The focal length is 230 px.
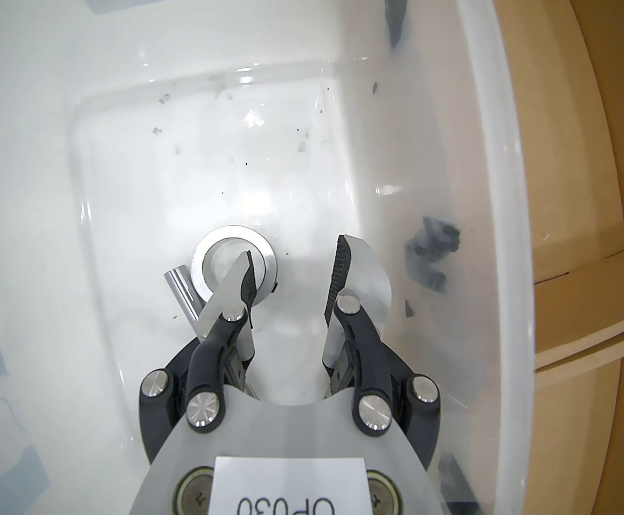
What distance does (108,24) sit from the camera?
0.145 meters

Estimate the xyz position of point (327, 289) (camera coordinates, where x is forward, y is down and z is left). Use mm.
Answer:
(163, 29, -16)

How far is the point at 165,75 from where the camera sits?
5.90 inches

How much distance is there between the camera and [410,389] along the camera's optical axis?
67 mm

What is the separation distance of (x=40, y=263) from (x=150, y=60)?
0.157 m

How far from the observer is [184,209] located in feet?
0.515

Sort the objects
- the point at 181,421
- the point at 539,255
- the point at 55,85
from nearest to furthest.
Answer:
the point at 181,421 < the point at 55,85 < the point at 539,255

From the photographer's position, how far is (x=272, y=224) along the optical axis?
0.524ft

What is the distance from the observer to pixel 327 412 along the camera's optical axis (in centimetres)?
5.9

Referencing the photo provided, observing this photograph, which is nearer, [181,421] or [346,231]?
[181,421]

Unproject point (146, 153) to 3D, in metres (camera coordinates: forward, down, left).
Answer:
(0.154, -0.062, 0.104)

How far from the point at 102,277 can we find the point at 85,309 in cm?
2.6

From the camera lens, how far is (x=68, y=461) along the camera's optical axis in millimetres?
156

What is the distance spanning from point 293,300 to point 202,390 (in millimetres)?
101

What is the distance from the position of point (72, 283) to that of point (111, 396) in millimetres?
84

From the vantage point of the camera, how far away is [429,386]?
0.068m

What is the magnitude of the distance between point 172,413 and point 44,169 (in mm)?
195

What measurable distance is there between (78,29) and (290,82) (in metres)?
0.153

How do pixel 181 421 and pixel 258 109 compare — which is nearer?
pixel 181 421

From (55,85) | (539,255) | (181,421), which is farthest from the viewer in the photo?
(539,255)

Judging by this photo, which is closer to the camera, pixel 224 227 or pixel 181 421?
pixel 181 421

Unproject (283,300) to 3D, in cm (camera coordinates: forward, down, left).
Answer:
(16.1, 3.6, 1.4)

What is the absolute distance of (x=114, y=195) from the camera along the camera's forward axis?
0.154 m
